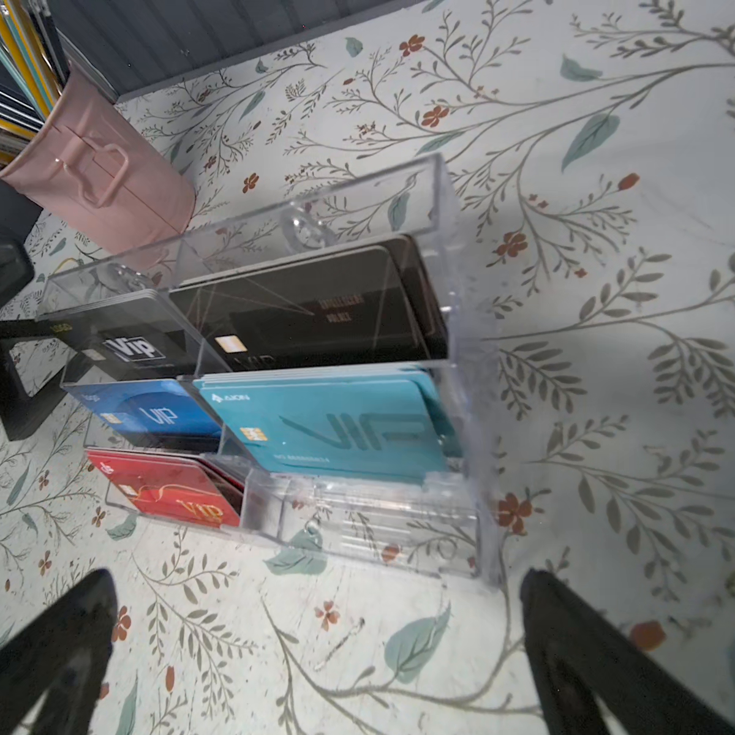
how much left or right till im lined up with the pink pencil cup located at (87, 169)
Tell me briefly. Roughly 6.2 inches to the left.
Project the fingertip-to-pink pencil cup located at (87, 169) vector onto the approach axis: how long is it? Answer in a sentence. That'd be 9.9 inches.
From the wrist camera's point of view, how high or low is the pink pencil cup located at (87, 169) relative to the gripper's aim? Tell me briefly. Around 2.7 inches up, I think.
